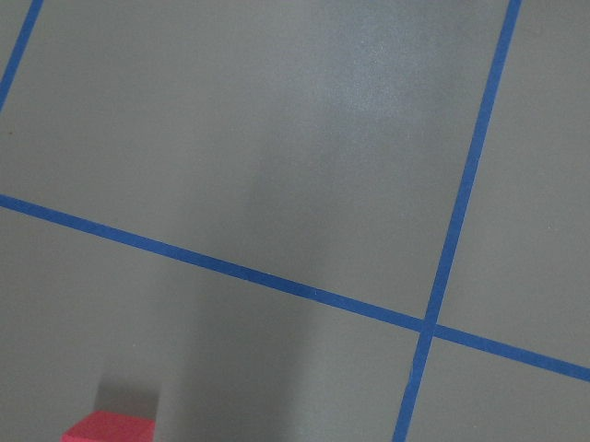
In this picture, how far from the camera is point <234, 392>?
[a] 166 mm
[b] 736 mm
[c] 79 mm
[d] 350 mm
d
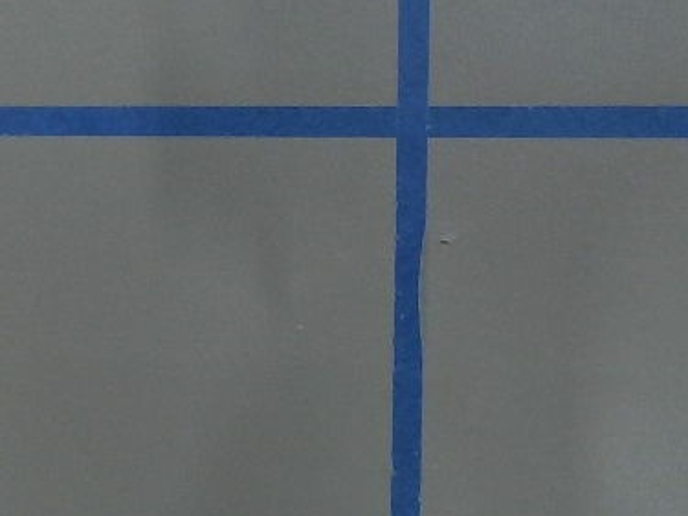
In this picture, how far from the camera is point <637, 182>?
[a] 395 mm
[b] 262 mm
b
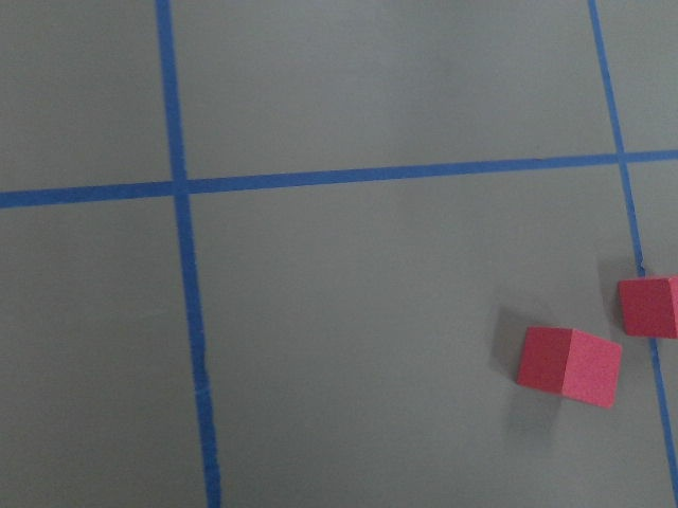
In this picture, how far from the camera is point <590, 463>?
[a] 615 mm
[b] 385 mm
b
